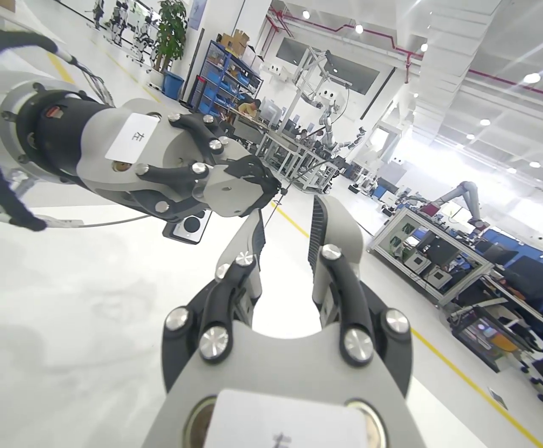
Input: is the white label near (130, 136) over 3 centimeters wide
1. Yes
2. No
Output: 2.
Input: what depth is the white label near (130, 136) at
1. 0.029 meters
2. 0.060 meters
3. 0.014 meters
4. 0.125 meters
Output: 4.
